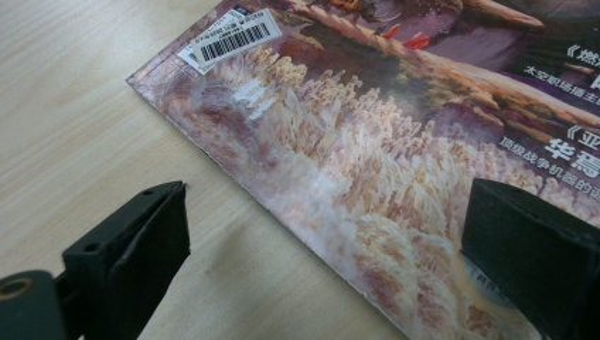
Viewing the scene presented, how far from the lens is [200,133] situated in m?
0.132

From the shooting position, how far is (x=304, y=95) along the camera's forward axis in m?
0.133

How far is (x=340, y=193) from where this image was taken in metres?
0.115

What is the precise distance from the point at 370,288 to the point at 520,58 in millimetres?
98

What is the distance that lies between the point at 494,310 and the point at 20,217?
0.176 m

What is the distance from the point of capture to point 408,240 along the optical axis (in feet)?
0.349

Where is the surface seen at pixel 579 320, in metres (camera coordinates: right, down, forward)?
(0.053, 0.029, 0.058)

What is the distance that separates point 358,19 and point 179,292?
0.453 ft

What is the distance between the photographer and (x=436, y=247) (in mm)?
104

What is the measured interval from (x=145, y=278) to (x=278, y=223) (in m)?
0.053

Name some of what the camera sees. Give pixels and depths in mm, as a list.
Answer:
- printed cover (368,163): 112 mm
- barcode label (232,36): 151 mm

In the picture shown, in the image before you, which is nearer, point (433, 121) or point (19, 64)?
point (433, 121)

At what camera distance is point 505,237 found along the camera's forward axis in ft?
0.241

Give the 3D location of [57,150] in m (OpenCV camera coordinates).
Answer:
(-0.109, -0.009, 0.137)

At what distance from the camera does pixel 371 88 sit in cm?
11.7

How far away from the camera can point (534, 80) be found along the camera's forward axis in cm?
10.5

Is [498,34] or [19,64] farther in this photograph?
[19,64]

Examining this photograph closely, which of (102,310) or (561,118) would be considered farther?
(561,118)
